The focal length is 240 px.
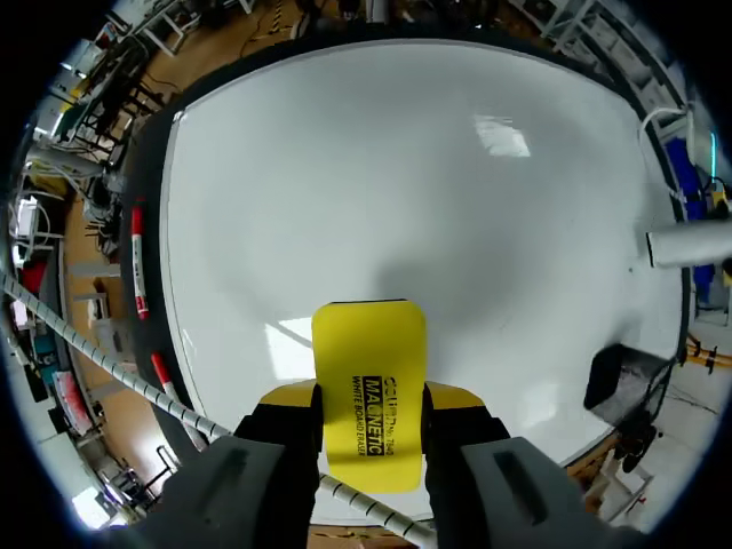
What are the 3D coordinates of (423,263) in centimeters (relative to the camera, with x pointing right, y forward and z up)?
(4.0, 18.5, 1.3)

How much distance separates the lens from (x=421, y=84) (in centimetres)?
18.3

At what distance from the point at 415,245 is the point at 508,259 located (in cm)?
8.3

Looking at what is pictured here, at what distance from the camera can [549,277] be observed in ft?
0.592

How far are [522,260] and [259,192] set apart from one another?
0.241m

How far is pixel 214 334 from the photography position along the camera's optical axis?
191 mm

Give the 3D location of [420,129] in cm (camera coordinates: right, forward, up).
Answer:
(4.3, 18.4, 13.5)

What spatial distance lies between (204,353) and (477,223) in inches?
11.19

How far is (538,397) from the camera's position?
18.1cm

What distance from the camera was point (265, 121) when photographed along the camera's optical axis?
18.9 centimetres

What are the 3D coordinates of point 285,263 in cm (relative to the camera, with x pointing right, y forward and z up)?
(-7.1, 18.8, 1.3)

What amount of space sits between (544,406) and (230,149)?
42.6 centimetres

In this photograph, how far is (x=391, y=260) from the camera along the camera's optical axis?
18.5cm

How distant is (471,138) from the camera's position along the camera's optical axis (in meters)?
0.182

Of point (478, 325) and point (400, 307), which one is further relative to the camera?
point (478, 325)

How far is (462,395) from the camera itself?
3.31 inches

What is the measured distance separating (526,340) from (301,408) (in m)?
0.197

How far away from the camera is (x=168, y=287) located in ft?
0.636

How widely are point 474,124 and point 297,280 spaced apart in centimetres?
21.9

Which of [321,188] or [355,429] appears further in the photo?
[321,188]

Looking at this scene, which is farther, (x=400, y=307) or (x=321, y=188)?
(x=321, y=188)
